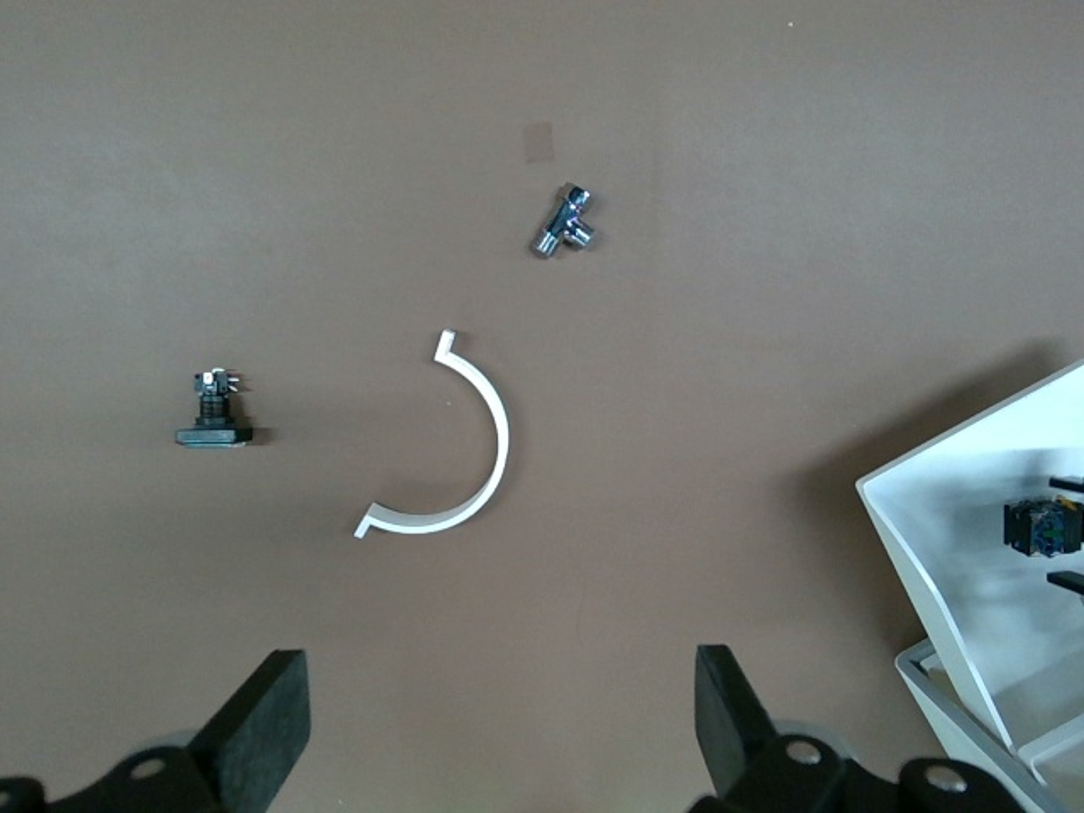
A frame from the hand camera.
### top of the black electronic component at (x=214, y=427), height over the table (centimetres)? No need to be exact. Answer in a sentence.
Its top is 2 cm up.

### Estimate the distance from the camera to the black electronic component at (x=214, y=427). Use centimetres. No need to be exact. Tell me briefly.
Roughly 54 cm.

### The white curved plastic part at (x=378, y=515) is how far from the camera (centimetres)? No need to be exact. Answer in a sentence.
Its depth is about 57 cm.

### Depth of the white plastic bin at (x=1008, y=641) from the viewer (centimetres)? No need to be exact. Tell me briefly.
Close to 55 cm.

